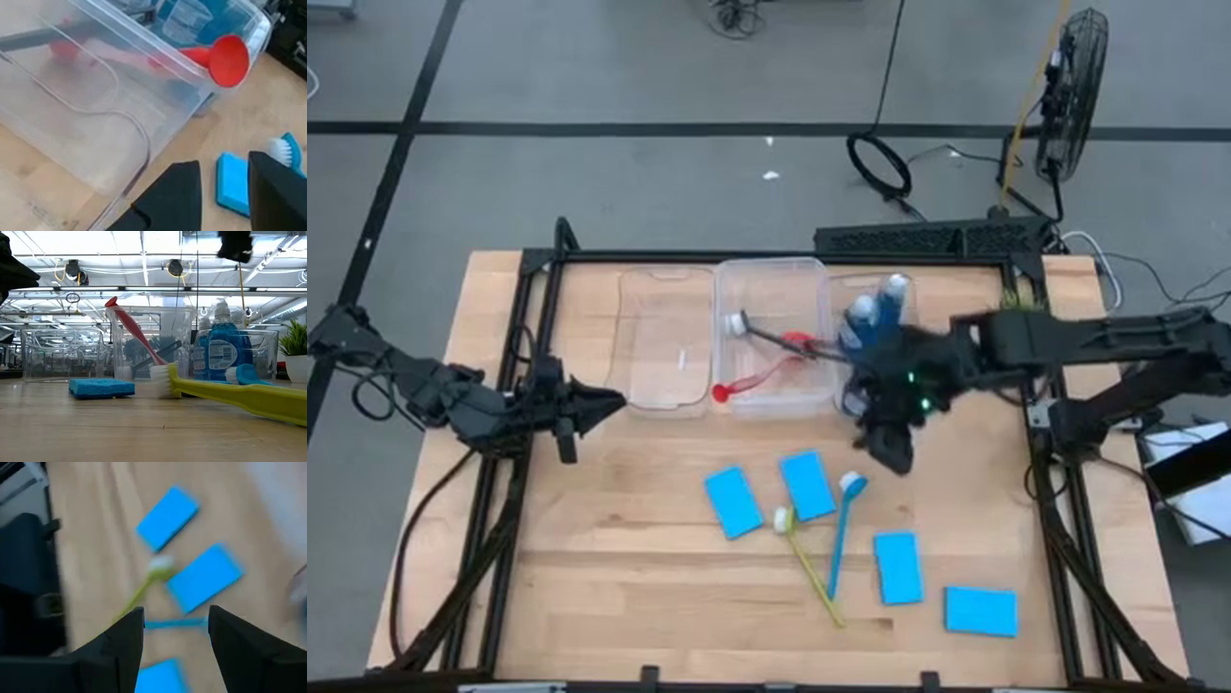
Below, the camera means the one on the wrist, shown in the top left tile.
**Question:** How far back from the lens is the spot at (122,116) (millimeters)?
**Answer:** 299 mm

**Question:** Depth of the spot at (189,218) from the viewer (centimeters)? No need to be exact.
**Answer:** 7 cm

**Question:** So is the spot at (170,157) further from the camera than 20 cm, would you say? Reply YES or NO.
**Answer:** YES

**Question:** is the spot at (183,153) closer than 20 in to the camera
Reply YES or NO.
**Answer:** YES

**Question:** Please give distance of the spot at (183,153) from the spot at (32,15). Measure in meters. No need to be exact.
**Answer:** 0.21 m

